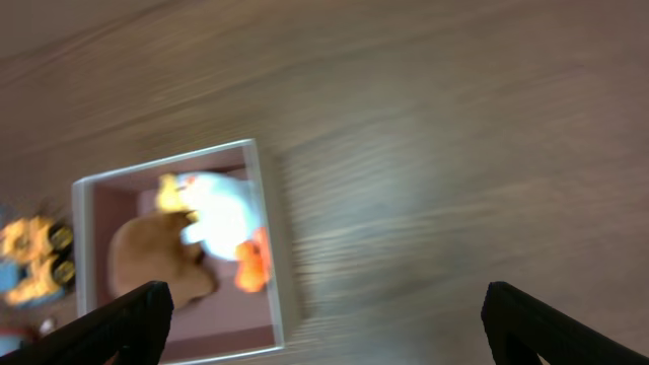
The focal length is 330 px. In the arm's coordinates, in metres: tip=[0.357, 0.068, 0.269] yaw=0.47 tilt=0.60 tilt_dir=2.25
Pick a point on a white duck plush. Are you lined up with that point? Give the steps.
White duck plush: at (219, 196)
Where the gripper would land, going straight down: (357, 250)
Gap right in the image ≈ -0.137 m
Gap up in the image ≈ 0.055 m
Image right, in the arm's axes = (cos(yaw), sin(yaw)) = (cos(0.47), sin(0.47)) = (0.892, 0.453)
Image up, in the arm's axes = (-sin(yaw), cos(yaw)) = (-0.453, 0.892)
Move = gap right × image right + gap up × image up = -0.137 × (0.892, 0.453) + 0.055 × (-0.453, 0.892) = (-0.147, -0.013) m
Target = tip + move = (0.357, 0.068) + (-0.147, -0.013) = (0.210, 0.055) m
Distance to move = √((-0.147)² + (-0.013)²) = 0.148 m
Lined up (within 0.02 m)? 0.148 ≥ 0.02, so no
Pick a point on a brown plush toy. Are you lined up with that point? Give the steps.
Brown plush toy: at (152, 257)
Where the gripper would land, going straight down: (357, 250)
Gap right in the image ≈ -0.204 m
Gap up in the image ≈ -0.007 m
Image right, in the arm's axes = (cos(yaw), sin(yaw)) = (cos(0.47), sin(0.47)) = (0.892, 0.453)
Image up, in the arm's axes = (-sin(yaw), cos(yaw)) = (-0.453, 0.892)
Move = gap right × image right + gap up × image up = -0.204 × (0.892, 0.453) + (-0.007) × (-0.453, 0.892) = (-0.179, -0.099) m
Target = tip + move = (0.357, 0.068) + (-0.179, -0.099) = (0.178, -0.031) m
Distance to move = √((-0.179)² + (-0.099)²) = 0.205 m
Lined up (within 0.02 m)? 0.205 ≥ 0.02, so no
